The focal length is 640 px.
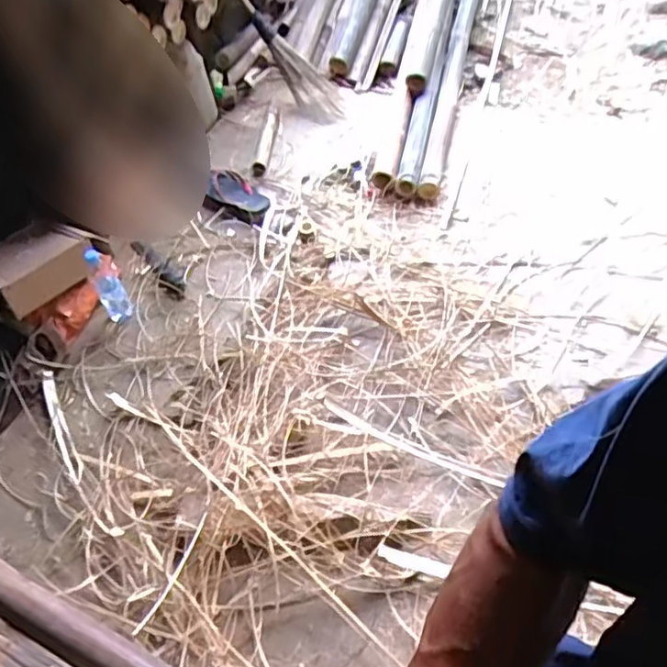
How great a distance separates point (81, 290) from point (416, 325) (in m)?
0.894

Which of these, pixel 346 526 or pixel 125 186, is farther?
pixel 125 186

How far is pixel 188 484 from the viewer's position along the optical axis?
4.732ft

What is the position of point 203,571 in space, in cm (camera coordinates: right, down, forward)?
(-26.1, 47.6, 128.9)

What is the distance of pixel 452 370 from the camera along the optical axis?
1579mm

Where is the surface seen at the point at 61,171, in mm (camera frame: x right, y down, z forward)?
(-846, -504, 2002)

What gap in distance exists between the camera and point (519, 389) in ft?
5.013

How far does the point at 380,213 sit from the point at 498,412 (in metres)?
0.718

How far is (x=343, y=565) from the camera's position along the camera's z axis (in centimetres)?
130.2

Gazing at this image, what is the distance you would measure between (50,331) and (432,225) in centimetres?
110.0

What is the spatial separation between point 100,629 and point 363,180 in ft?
4.703

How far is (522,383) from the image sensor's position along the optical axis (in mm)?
1536

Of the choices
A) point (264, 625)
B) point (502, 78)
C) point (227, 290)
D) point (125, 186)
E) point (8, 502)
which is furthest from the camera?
point (502, 78)

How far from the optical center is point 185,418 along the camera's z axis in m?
1.556

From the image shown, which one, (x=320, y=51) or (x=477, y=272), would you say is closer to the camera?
(x=477, y=272)

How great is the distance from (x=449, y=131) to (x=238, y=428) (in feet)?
3.850

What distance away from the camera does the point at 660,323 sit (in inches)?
63.47

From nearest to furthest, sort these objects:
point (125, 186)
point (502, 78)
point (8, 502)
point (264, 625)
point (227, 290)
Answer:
point (264, 625), point (8, 502), point (227, 290), point (125, 186), point (502, 78)

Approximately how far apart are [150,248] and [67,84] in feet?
1.609

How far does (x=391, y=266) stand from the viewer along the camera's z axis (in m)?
1.802

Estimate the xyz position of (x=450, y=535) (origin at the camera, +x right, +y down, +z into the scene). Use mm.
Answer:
(245, 420, 1341)

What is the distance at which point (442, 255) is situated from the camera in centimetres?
182.9

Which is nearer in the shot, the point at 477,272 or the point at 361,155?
the point at 477,272
